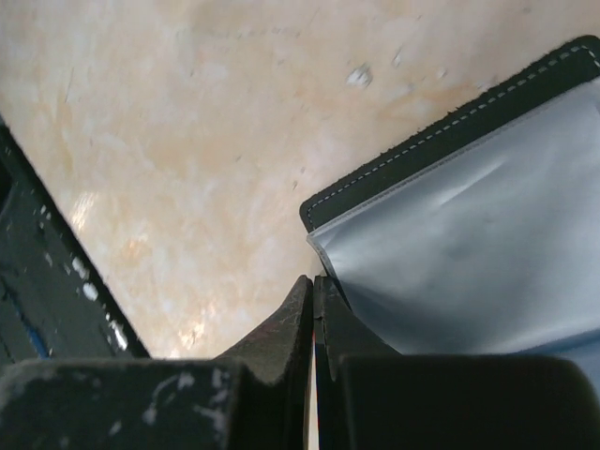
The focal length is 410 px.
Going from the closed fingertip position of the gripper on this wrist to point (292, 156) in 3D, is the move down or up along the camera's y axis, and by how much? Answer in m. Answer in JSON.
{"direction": "up", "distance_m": 0.048}

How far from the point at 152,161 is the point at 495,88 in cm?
15.5

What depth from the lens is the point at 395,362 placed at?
3.4 cm

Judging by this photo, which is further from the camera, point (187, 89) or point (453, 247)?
point (187, 89)

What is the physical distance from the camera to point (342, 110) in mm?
147

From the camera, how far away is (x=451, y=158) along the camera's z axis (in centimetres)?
12.2

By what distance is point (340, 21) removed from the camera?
146mm

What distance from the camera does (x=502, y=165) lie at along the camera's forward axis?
113 millimetres

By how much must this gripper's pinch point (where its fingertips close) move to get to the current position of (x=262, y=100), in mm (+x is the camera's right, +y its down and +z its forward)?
(-21, -72, 17)

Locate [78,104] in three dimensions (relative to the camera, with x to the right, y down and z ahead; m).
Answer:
(-0.123, -0.067, 0.233)

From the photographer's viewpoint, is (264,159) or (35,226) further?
(35,226)

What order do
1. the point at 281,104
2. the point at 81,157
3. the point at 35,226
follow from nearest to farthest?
the point at 281,104 → the point at 81,157 → the point at 35,226

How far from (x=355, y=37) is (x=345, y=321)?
0.333 ft

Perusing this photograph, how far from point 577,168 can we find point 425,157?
0.139 feet

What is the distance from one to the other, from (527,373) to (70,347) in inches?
10.24

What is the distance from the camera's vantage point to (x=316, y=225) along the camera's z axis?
0.149 m

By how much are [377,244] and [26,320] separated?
0.235 meters

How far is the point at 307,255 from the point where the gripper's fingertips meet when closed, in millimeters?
13

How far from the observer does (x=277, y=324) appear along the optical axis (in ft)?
0.320

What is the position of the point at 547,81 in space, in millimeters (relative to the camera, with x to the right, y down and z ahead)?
(71, -41, 110)

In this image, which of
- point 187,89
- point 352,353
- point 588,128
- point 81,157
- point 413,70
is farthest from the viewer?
point 81,157

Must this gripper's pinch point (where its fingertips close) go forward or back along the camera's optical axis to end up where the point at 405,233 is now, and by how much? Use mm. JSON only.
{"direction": "back", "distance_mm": 20}

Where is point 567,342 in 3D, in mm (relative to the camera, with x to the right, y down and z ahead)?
(76, 34, 109)

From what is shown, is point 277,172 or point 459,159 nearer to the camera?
point 459,159

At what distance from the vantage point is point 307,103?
6.09 inches

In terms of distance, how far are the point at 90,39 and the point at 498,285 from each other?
0.235 m

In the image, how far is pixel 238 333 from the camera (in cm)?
17.5
